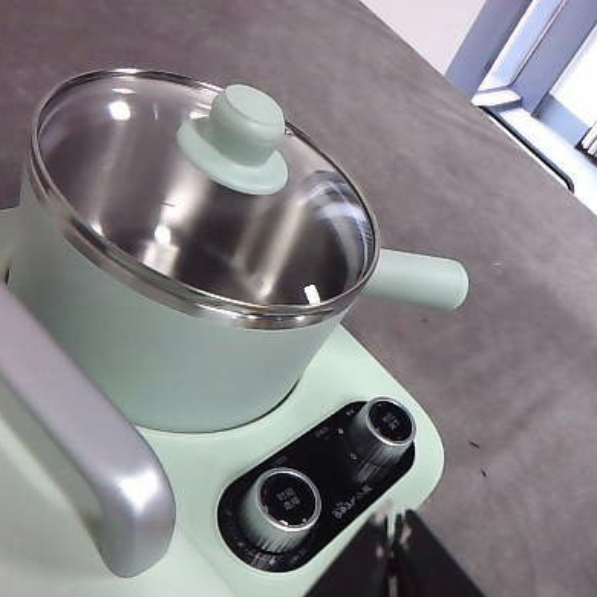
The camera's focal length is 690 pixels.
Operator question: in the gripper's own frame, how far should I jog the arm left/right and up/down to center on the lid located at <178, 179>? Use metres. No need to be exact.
Left 0.09 metres; up 0.04 metres
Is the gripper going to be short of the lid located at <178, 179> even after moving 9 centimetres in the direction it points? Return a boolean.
True
